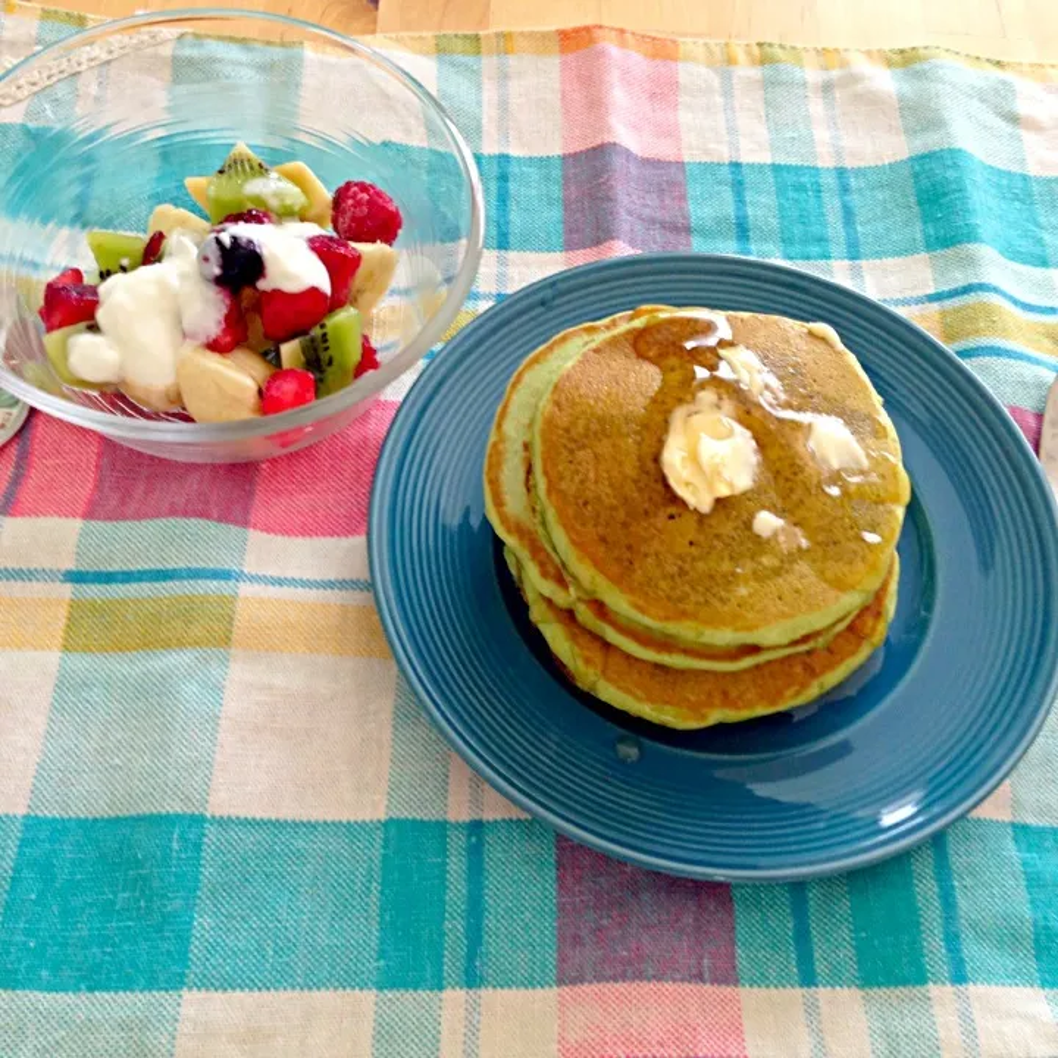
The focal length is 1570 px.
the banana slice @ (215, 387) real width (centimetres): 3
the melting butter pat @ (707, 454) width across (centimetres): 3
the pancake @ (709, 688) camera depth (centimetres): 49
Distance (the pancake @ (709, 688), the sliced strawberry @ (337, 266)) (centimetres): 19
